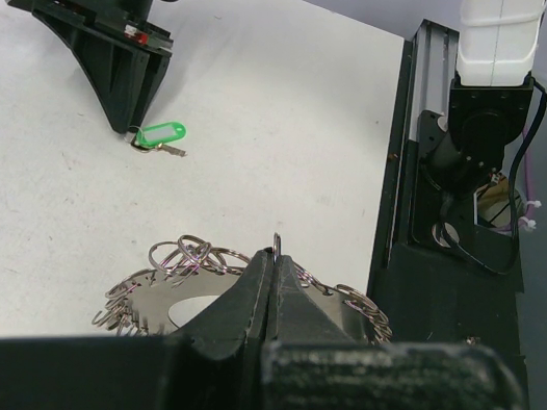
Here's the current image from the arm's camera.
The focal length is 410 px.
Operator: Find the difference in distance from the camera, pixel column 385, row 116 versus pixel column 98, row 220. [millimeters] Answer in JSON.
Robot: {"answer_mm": 144}
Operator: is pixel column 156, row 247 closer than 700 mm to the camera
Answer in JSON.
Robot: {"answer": true}
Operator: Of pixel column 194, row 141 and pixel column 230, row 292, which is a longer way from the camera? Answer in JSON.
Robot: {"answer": "pixel column 194, row 141"}
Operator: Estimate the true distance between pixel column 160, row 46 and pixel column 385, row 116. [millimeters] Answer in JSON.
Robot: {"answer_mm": 270}
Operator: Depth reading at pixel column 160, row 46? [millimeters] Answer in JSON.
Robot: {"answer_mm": 379}
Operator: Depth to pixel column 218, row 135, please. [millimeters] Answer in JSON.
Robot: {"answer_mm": 429}
